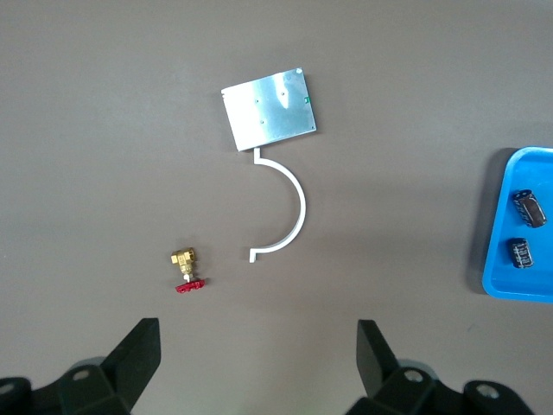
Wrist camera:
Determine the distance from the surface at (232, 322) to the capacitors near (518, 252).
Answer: about 0.522 m
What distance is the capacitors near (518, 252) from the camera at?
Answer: about 0.569 m
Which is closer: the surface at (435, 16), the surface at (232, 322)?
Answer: the surface at (435, 16)
